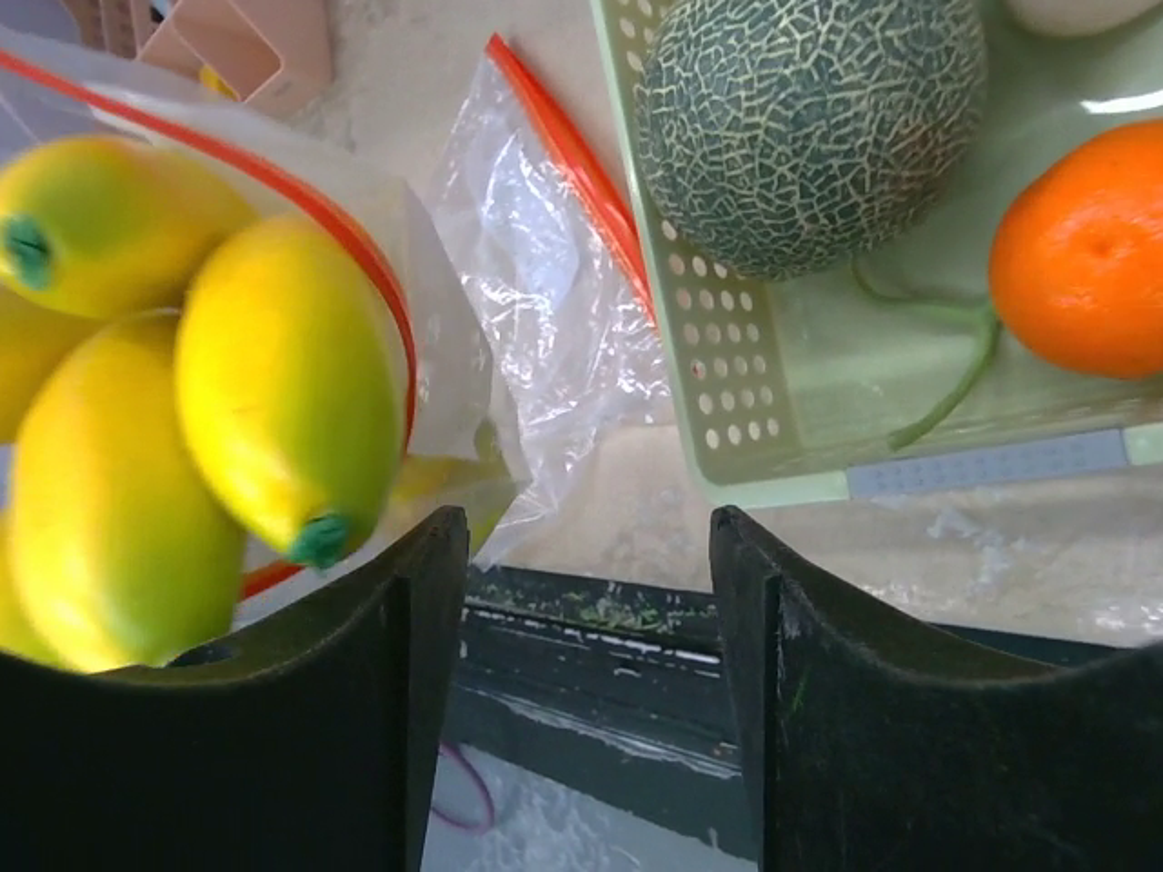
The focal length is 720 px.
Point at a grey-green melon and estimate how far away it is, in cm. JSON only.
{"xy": [805, 126], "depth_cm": 20.7}
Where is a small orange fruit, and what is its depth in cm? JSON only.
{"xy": [1076, 258], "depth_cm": 20.3}
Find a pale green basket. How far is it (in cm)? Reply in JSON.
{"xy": [796, 373], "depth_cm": 33.9}
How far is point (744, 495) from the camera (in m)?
0.273
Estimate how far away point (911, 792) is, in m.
0.060
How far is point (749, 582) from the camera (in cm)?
11.4
